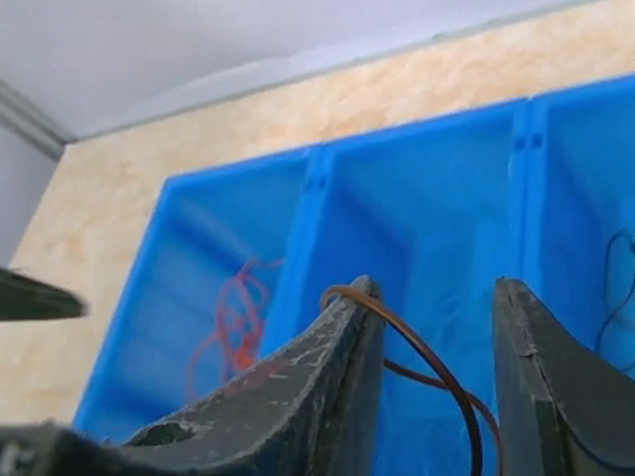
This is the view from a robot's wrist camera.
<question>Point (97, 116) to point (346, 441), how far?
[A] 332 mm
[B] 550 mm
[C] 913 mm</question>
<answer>C</answer>
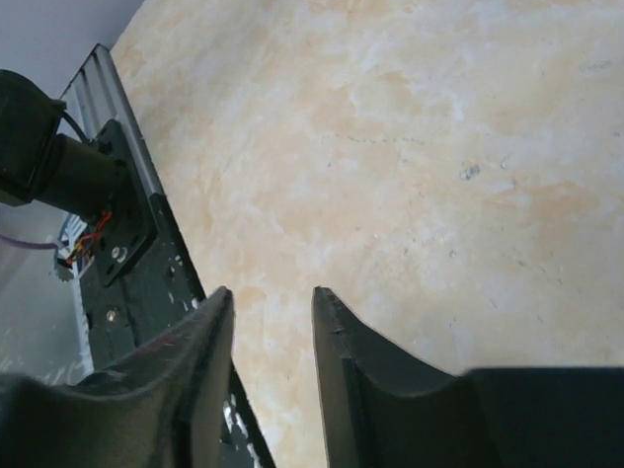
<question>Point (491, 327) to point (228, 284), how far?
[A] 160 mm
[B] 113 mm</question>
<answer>A</answer>
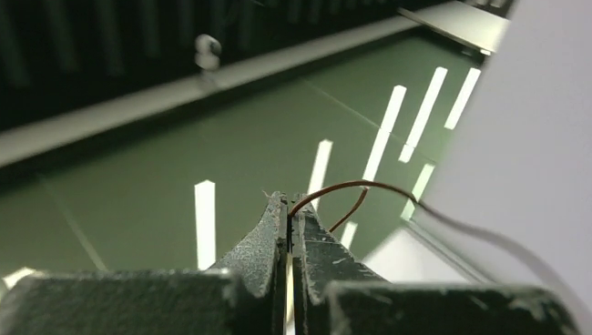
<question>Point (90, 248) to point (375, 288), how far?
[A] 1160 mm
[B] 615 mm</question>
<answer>A</answer>
